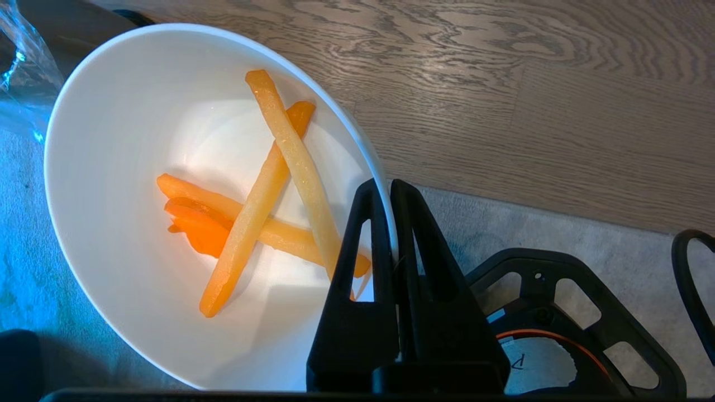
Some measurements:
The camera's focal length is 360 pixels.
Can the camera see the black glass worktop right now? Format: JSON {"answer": false}
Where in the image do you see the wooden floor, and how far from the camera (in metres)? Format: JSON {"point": [530, 100], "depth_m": 0.670}
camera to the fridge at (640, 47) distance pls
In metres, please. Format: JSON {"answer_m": null}
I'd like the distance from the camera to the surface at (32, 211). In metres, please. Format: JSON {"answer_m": 0.880}
